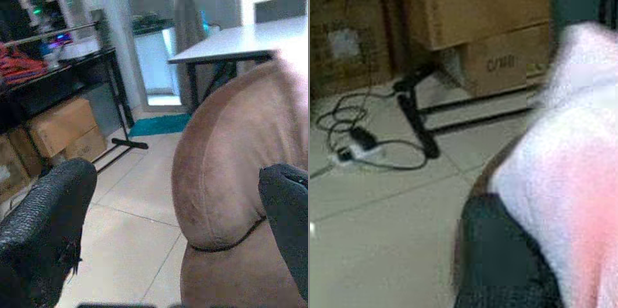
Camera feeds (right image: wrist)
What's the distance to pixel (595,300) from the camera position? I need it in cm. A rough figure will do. About 6 centimeters from the camera.
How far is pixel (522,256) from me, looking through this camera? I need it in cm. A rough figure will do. Roughly 7 centimeters from the viewpoint.
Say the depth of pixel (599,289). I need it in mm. It's 62 millimeters away.
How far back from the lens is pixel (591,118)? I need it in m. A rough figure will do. Maybe 0.07 meters.
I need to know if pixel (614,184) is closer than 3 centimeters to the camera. No
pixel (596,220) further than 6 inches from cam No
